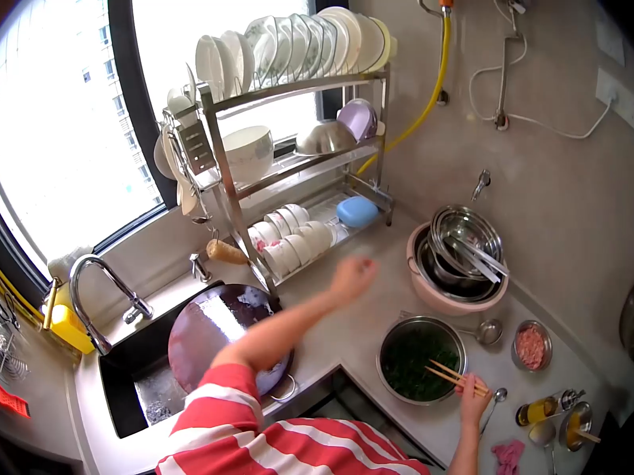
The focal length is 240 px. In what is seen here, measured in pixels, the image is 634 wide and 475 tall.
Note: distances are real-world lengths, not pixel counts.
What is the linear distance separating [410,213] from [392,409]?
659mm

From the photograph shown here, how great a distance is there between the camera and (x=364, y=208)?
85.2 cm

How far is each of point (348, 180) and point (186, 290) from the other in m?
0.774

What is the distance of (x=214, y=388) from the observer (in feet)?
0.742

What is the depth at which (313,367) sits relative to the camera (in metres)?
0.555

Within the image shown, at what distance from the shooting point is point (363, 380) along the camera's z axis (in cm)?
52.5

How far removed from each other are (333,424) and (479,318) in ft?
1.844

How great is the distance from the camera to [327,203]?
100.2 centimetres

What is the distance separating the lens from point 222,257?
2.243 ft

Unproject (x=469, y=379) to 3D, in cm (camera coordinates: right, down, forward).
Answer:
(30.7, 27.9, 35.6)

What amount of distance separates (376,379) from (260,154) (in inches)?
24.08

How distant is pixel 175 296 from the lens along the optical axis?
724mm

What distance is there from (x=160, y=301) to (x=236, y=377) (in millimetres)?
635

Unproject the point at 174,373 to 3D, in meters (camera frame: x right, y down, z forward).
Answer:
(-0.386, 0.365, 0.501)

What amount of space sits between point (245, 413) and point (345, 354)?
0.410 metres

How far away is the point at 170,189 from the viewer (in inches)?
24.59

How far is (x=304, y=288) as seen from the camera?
75.0 centimetres

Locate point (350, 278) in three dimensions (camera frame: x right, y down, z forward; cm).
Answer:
(6.2, 7.5, 44.3)
